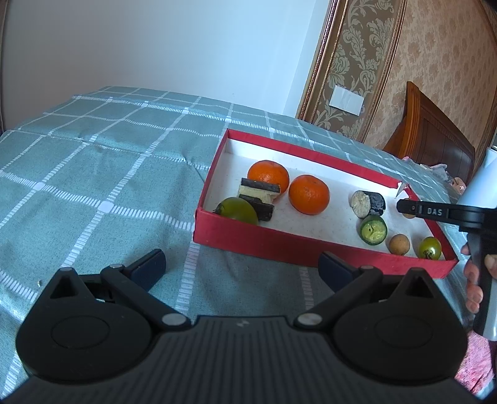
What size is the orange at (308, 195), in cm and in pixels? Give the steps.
Real span ≈ 4.0 cm
Edge pixels: (300, 212), (317, 178)
Apparent span = √((317 − 300)² + (212 − 178)²) = 38 px
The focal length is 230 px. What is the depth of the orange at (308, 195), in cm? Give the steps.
Depth = focal length × real span ÷ apparent span = 230 × 4.0 ÷ 38 = 24.2 cm
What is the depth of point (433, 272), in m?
0.186
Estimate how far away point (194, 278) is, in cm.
14.9
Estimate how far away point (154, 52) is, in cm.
63.9
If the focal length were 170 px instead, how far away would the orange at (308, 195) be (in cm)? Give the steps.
Depth = focal length × real span ÷ apparent span = 170 × 4.0 ÷ 38 = 17.9 cm
